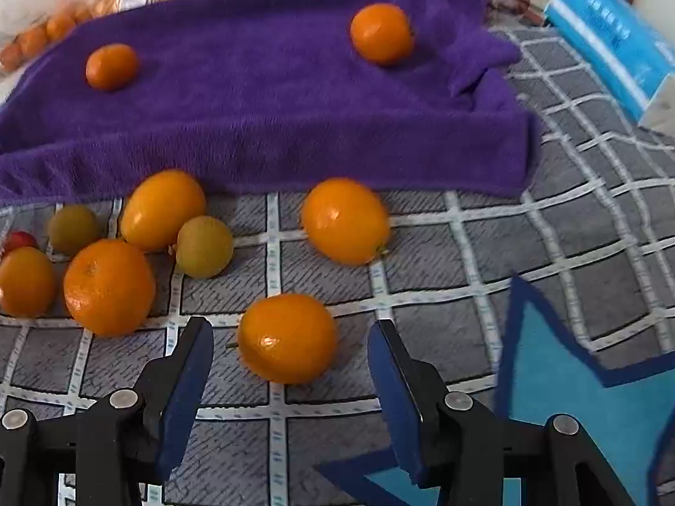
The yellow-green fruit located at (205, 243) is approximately 2.3 centimeters in width.
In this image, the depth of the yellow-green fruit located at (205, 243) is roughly 14.9 centimeters.
